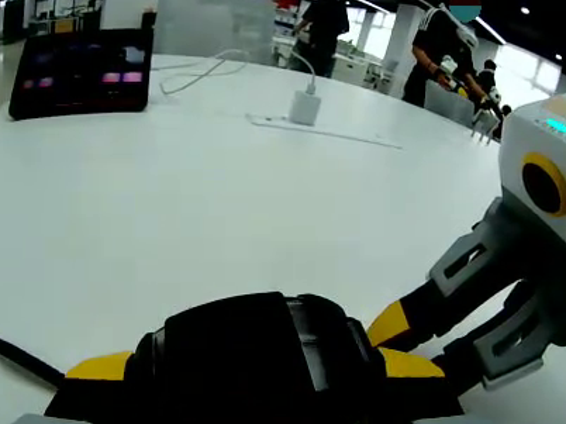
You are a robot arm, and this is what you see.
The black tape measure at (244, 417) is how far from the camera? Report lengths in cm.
approximately 7.0 centimetres
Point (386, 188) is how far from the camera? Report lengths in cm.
approximately 38.3 centimetres
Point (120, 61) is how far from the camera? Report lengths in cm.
approximately 36.3 centimetres
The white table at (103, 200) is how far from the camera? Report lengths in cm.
approximately 22.2 centimetres
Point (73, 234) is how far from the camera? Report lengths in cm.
approximately 18.3 centimetres
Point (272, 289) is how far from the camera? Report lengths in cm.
approximately 19.9 centimetres
